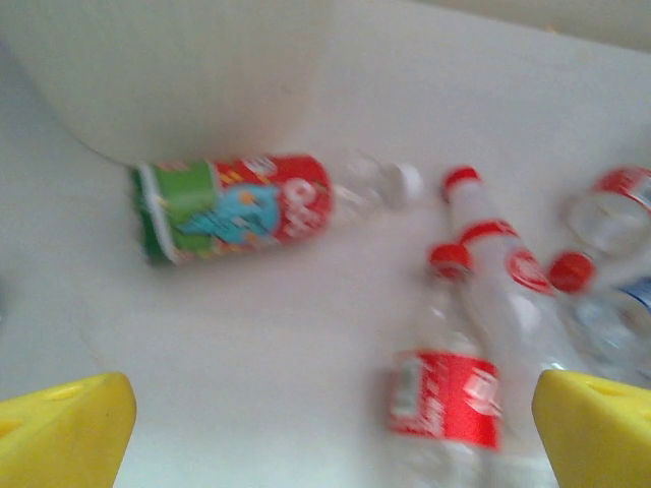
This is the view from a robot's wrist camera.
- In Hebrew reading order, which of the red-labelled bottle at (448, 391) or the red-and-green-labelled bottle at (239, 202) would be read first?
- The red-labelled bottle
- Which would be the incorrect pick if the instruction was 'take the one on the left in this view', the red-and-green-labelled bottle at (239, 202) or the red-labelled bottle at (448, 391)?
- The red-labelled bottle
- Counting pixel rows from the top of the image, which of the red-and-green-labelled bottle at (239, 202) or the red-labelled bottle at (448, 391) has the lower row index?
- The red-and-green-labelled bottle
